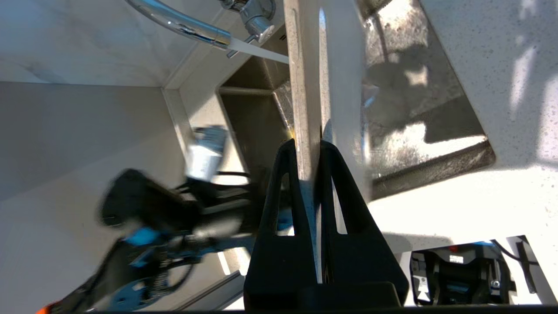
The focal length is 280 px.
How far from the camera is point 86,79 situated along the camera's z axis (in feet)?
2.307

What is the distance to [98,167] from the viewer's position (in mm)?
724

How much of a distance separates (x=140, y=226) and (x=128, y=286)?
8.0cm

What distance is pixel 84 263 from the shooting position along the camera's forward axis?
64.1 cm

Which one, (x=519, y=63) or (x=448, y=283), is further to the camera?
(x=448, y=283)

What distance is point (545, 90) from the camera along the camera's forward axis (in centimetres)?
34.1

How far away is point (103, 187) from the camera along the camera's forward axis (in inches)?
28.45

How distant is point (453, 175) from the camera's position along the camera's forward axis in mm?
427

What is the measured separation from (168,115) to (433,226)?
79.8cm

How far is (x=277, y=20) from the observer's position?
62.8 cm

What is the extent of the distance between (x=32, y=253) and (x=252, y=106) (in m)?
0.649

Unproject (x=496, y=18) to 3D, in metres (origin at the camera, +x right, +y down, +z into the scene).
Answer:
(0.286, -0.184, 0.366)

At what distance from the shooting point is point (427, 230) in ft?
1.475

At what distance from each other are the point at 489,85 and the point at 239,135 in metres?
0.608

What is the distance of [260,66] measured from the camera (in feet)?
2.484

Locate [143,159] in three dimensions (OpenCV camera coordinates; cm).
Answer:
(-39.5, 0.4, 80.7)

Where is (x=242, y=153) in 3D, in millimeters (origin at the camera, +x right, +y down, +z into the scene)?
(-111, -14, 816)

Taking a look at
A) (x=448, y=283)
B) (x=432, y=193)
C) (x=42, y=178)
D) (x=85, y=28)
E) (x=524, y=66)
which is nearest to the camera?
(x=524, y=66)

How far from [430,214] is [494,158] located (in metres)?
0.122

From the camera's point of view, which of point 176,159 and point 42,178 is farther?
point 176,159

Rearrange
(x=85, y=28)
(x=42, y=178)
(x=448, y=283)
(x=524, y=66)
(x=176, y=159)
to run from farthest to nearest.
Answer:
(x=448, y=283)
(x=176, y=159)
(x=42, y=178)
(x=85, y=28)
(x=524, y=66)

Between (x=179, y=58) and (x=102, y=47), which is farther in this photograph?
(x=179, y=58)

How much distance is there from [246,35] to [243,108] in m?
0.237
